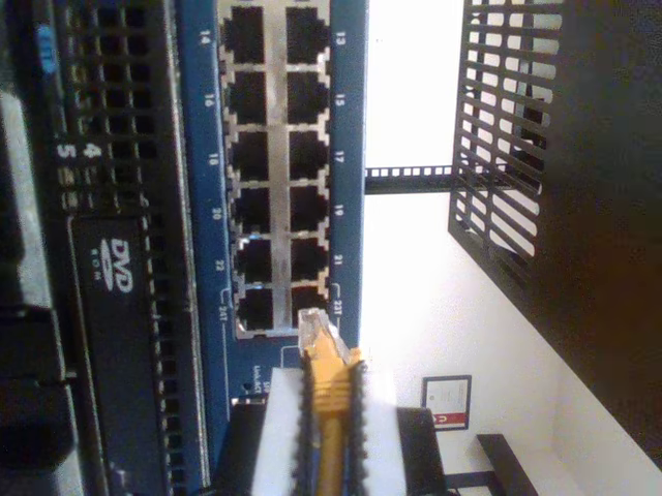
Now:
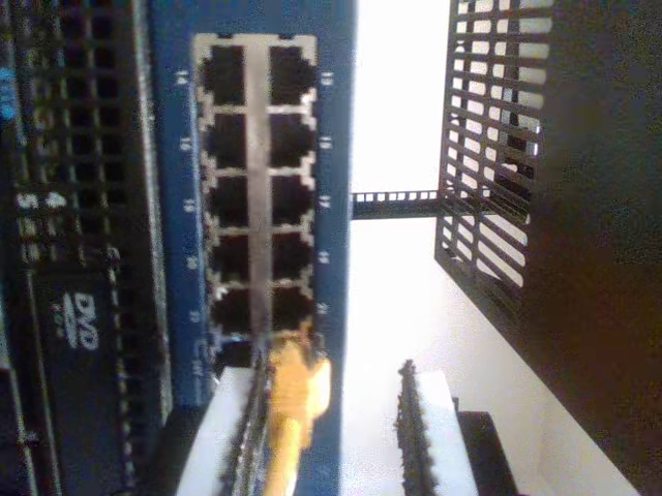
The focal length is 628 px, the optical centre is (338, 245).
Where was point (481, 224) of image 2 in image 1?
[494, 196]
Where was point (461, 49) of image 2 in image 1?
[477, 21]
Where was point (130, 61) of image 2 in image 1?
[159, 20]
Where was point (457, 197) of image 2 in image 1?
[471, 170]
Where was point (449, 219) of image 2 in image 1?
[463, 192]
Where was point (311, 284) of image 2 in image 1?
[328, 236]
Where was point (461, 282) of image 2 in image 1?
[474, 253]
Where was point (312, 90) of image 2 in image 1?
[327, 49]
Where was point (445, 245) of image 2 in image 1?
[458, 217]
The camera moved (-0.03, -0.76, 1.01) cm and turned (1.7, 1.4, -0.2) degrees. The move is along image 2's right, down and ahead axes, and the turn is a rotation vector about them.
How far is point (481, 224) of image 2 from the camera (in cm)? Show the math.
Match in image 1: (494, 196)
Lens distortion: small
With the camera's turn undone = (494, 196) rotated by (-1.7, -1.4, 0.2) degrees = (478, 215)
Parallax in y = 215 - 224 = -9 px, too small to triangulate
Depth by eye ≈ 51.0 cm
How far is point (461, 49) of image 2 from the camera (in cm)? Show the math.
Match in image 1: (477, 21)
Lens distortion: small
With the camera's turn undone = (477, 21) rotated by (-1.7, -1.4, 0.2) degrees = (460, 43)
Parallax in y = 43 - 49 = -6 px, too small to triangulate
Depth by eye ≈ 55.1 cm
